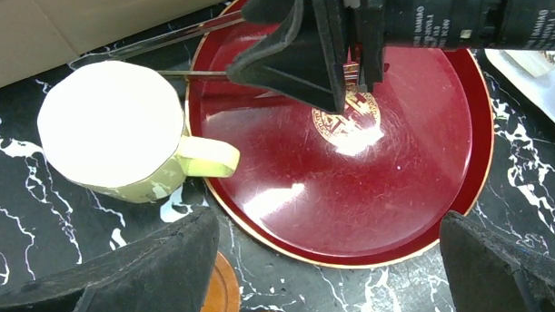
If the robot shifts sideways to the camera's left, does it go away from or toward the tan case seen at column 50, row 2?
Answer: toward
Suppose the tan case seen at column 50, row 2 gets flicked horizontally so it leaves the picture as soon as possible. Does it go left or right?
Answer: left
